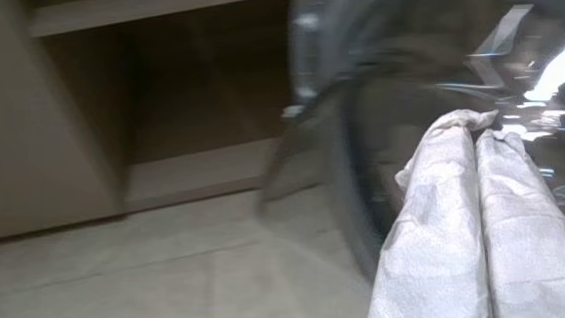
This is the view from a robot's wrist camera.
How much more remote from the camera is the spot at (211, 190) than the spot at (201, 312) in m? 0.22
Determine the distance from the spot at (172, 201) to the spot at (211, 190). Report lengths in m. 0.10
What is the Euclidean distance between the spot at (54, 239) and the spot at (11, 249) in m? 0.10
Which has the larger distance to the camera, the spot at (36, 123) or the spot at (11, 249)? spot at (11, 249)
Looking at this photo, what's the depth of the spot at (34, 292) in m? 1.48
